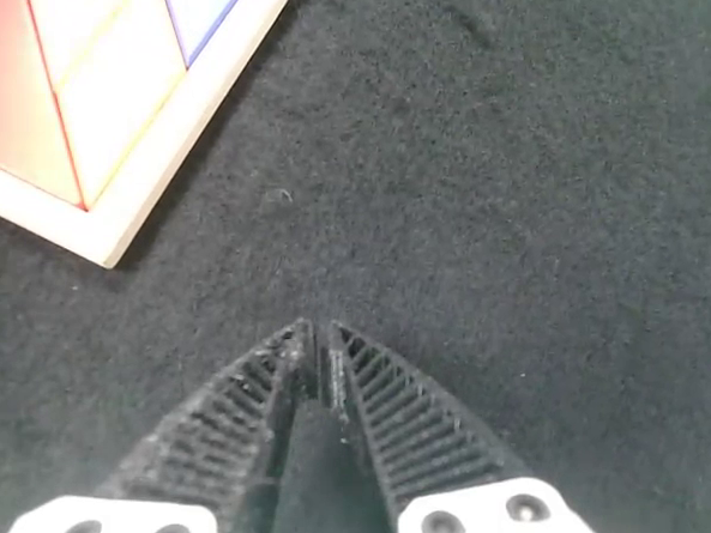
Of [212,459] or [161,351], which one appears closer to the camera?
[212,459]

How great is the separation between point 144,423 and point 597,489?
0.130 m

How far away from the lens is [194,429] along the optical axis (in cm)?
9.3

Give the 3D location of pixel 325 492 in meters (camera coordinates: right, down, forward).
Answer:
(-0.008, 0.060, 0.146)

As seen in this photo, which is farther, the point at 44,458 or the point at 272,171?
the point at 272,171

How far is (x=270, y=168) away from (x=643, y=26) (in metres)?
0.154

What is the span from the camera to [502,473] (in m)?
0.085

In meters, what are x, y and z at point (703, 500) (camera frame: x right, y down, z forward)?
(0.107, 0.072, 0.169)

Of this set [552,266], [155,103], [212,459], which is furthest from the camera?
[552,266]

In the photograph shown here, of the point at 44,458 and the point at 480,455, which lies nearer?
the point at 480,455

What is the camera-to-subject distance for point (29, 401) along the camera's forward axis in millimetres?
136

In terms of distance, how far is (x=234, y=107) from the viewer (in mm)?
166

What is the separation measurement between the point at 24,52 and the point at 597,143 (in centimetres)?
18.1

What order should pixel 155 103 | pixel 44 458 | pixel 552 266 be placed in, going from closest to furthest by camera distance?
pixel 44 458
pixel 155 103
pixel 552 266

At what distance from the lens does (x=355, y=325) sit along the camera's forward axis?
158 millimetres

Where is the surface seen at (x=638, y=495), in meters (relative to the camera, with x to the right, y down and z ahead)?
(0.084, 0.068, 0.165)

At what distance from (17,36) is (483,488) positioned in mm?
165

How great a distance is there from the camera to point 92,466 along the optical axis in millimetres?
136

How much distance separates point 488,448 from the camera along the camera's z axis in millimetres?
90

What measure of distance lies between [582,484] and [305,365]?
3.84 inches

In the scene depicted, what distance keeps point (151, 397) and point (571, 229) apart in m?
0.137

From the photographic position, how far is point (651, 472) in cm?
16.7

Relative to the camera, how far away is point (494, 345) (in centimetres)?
16.6
